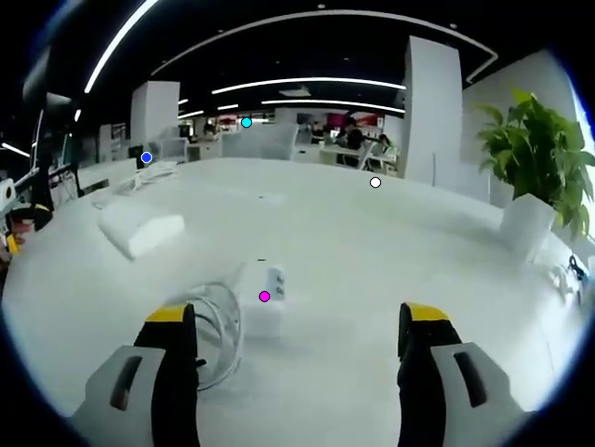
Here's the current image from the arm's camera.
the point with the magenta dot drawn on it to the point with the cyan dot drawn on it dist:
530 centimetres.
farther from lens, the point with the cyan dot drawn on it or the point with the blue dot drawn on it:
The point with the cyan dot drawn on it.
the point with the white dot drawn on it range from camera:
62 centimetres.
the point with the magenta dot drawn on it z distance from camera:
11 centimetres.
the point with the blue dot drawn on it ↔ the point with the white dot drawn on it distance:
439 centimetres.
